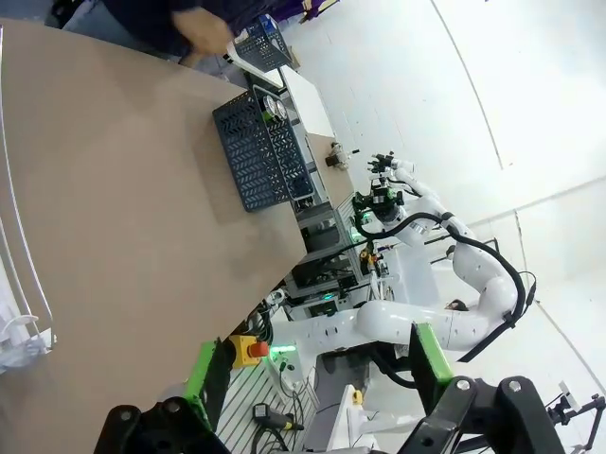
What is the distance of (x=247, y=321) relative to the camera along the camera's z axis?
3.082 ft

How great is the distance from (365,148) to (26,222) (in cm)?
391.5

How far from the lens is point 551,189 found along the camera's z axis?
10.478 ft

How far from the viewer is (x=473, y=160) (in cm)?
349.3

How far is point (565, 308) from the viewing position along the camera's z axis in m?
2.79

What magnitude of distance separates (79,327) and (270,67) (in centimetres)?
131.6

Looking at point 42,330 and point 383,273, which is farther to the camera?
point 383,273

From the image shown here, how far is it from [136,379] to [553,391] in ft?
8.87

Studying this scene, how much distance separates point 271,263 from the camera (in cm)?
88.3

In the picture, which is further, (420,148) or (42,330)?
(420,148)

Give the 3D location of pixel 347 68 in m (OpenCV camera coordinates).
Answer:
(0.467, -2.155, 3.781)

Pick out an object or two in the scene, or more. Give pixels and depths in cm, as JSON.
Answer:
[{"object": "dispenser", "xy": [19, 285], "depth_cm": 26.8}]

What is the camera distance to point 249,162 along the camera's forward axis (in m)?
0.81

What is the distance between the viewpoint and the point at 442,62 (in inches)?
133.21

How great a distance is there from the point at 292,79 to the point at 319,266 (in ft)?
5.63

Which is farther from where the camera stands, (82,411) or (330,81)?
(330,81)

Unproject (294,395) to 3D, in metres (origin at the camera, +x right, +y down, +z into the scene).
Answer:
(-0.048, 0.487, 1.032)

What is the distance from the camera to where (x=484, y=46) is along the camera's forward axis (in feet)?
10.35
